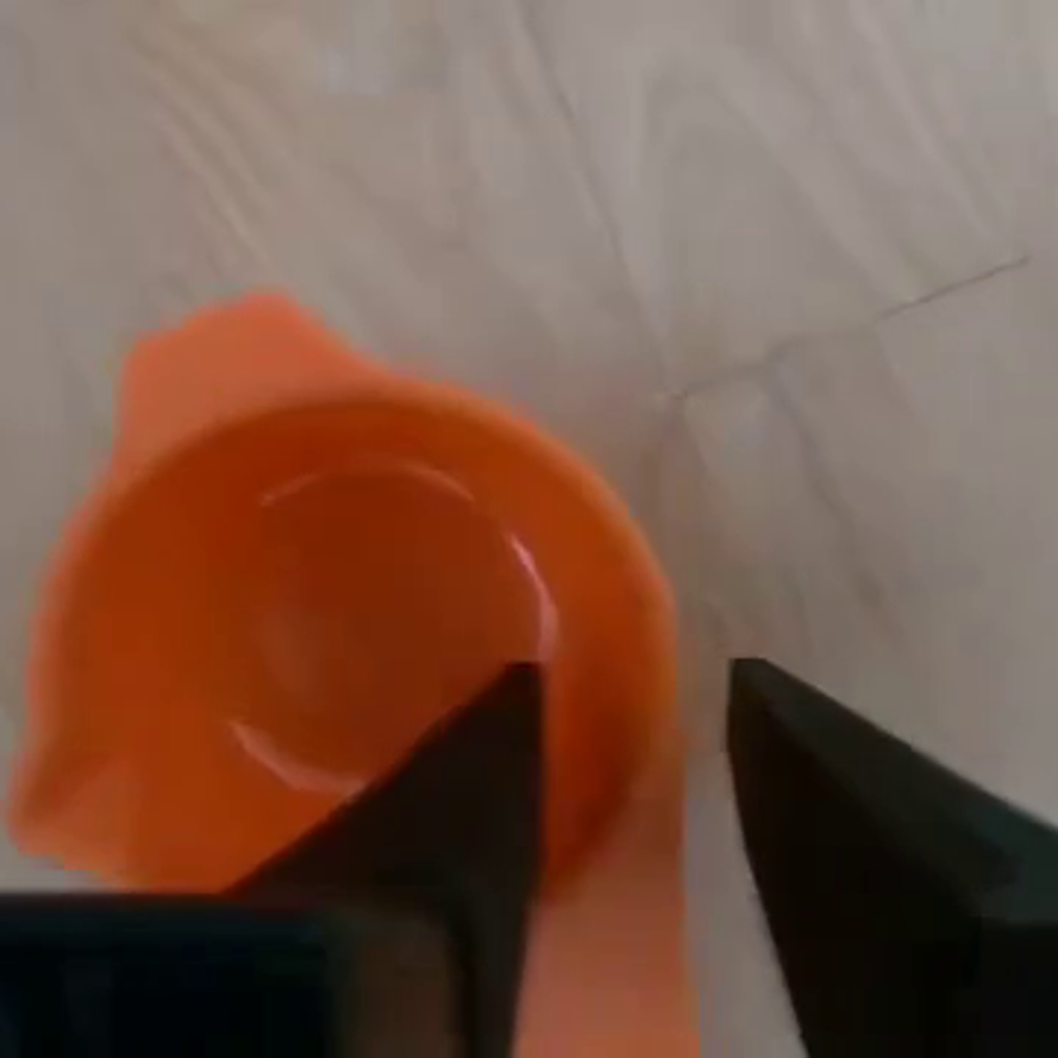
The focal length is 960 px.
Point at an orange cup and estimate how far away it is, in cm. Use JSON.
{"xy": [348, 542], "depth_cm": 11.0}
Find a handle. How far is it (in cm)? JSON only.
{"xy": [251, 357], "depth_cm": 11.5}
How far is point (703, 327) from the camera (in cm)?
11.7
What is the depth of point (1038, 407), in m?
0.12
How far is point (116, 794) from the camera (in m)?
0.10
